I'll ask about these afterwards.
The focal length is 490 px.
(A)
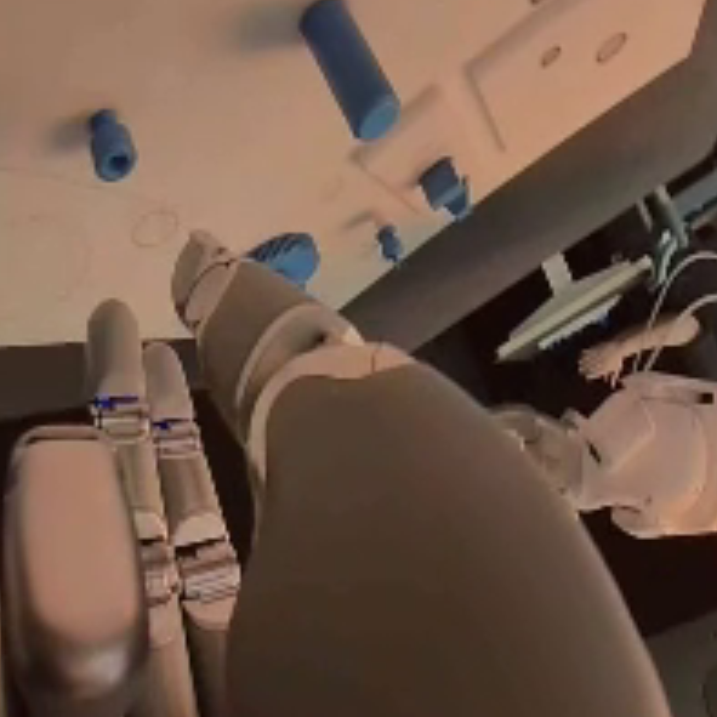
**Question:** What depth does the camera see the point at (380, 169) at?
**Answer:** Roughly 26.5 cm from the viewpoint.

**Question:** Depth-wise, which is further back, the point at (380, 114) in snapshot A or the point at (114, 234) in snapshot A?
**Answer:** The point at (114, 234) in snapshot A is further away.

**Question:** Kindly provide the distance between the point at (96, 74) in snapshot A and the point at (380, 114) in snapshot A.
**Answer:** My estimate is 8.6 cm.

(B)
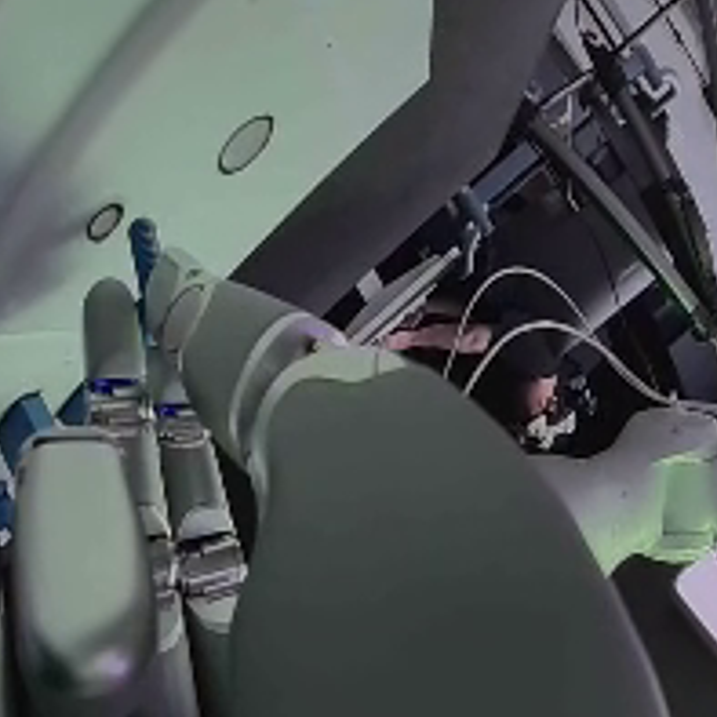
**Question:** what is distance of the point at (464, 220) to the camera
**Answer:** Roughly 138.2 cm.

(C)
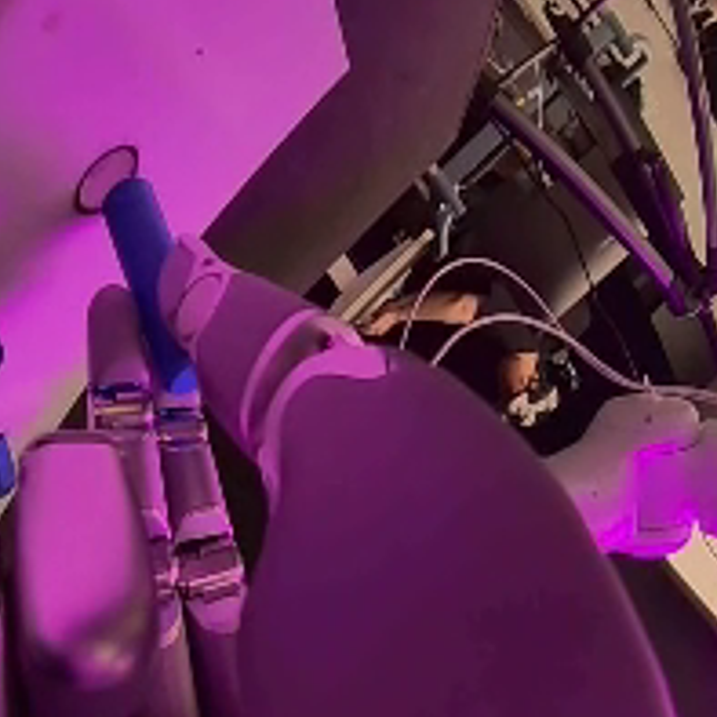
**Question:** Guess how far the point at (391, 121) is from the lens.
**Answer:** That's 34.7 cm.

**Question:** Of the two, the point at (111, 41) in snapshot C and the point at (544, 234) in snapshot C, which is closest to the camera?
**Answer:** It's the point at (111, 41) in snapshot C.

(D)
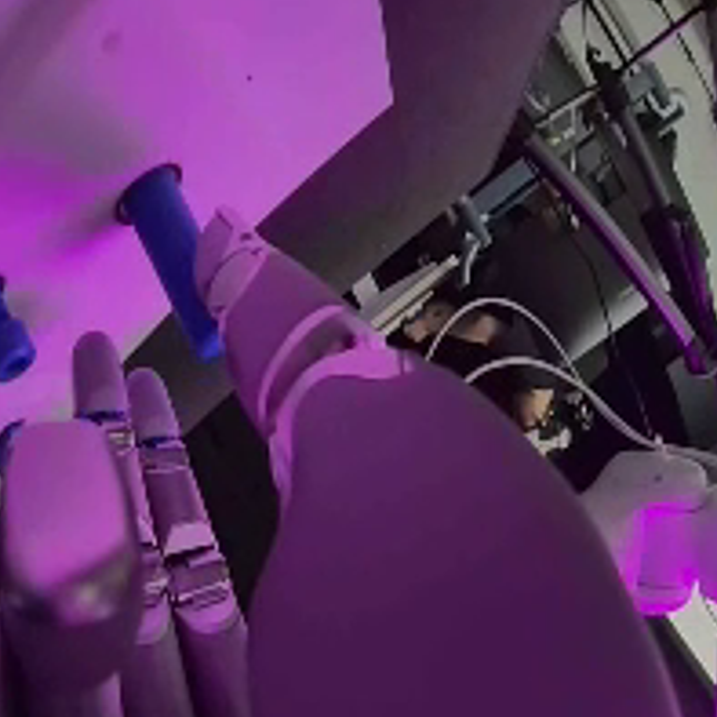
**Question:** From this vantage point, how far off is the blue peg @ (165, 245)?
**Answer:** Roughly 12.2 cm from the viewpoint.

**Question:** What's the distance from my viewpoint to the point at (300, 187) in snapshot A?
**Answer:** Around 25.0 cm.

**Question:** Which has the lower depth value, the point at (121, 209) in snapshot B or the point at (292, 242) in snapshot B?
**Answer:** The point at (121, 209) in snapshot B is nearer the lens.

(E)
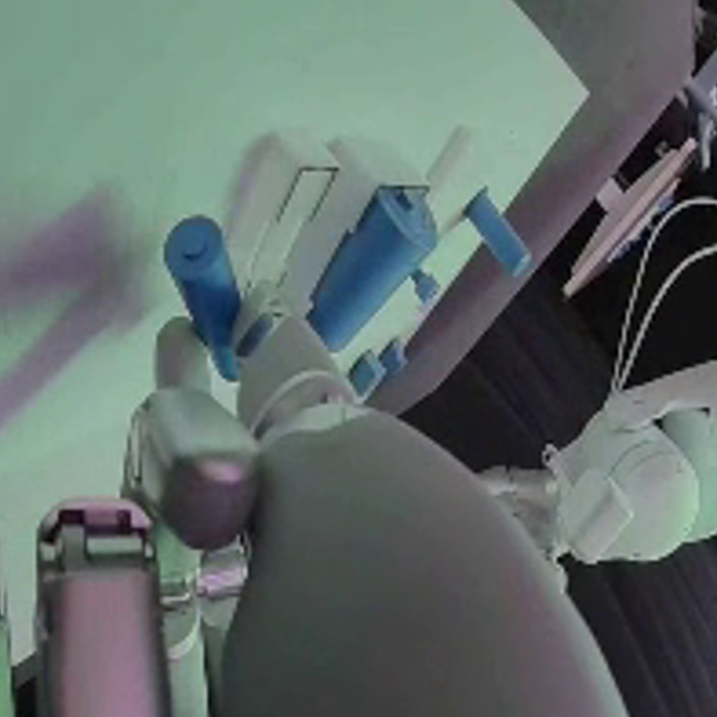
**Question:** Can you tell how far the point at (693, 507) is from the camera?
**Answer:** Estimated at 32.7 cm.

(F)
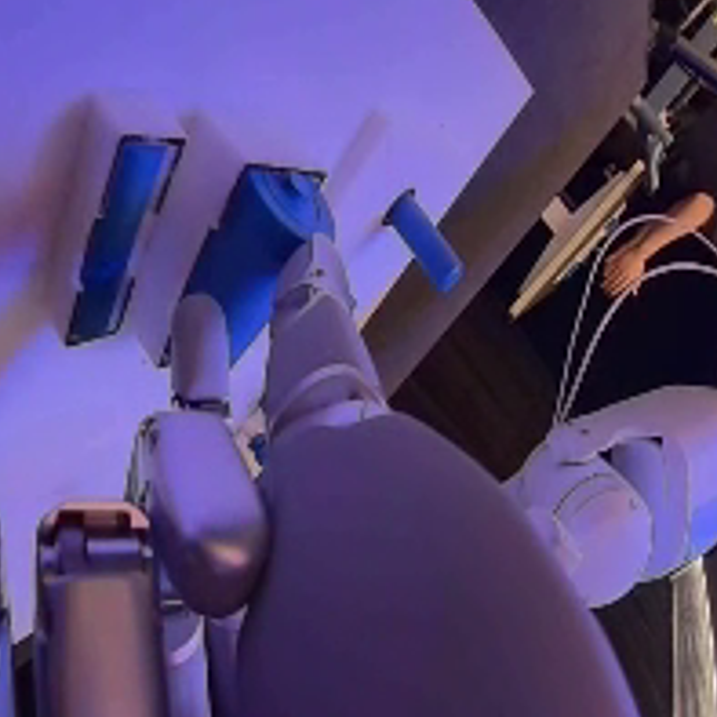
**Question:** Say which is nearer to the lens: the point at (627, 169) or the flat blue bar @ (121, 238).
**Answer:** The flat blue bar @ (121, 238) is closer to the camera.

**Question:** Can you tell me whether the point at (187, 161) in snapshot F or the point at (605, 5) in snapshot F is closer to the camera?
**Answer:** The nearer one is the point at (187, 161) in snapshot F.

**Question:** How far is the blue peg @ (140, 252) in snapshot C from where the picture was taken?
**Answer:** Estimated at 12.6 cm.

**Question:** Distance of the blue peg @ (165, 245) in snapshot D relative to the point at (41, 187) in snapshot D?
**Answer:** Best guess: 3.4 cm.

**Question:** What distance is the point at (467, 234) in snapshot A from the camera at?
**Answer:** Roughly 46.0 cm from the viewpoint.

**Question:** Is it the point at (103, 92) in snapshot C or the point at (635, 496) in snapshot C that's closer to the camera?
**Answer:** That would be the point at (103, 92) in snapshot C.

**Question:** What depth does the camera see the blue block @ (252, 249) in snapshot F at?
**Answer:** Around 13.0 cm.

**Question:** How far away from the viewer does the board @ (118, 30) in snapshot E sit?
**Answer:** It's 8.5 cm away.

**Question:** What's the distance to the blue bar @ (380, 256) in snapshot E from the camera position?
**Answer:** 17.6 cm.

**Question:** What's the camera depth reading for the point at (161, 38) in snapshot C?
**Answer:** I'd say 11.2 cm.

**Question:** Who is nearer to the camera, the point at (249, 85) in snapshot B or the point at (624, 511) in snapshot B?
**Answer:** The point at (249, 85) in snapshot B, it seems.

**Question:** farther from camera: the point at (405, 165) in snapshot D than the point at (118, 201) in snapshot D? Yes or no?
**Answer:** Yes.

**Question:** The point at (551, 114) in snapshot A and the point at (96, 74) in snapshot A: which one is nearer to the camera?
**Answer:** the point at (96, 74) in snapshot A

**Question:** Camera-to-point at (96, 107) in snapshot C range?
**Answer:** It's about 10.8 cm away.

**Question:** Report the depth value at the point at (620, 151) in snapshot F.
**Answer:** About 144.9 cm.

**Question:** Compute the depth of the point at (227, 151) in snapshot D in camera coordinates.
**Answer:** Looks like 15.4 cm.

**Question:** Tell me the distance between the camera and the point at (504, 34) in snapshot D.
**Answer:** The depth is 24.8 cm.

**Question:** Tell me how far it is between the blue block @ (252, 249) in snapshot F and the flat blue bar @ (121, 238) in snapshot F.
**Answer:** About 3.5 cm, straight-line.

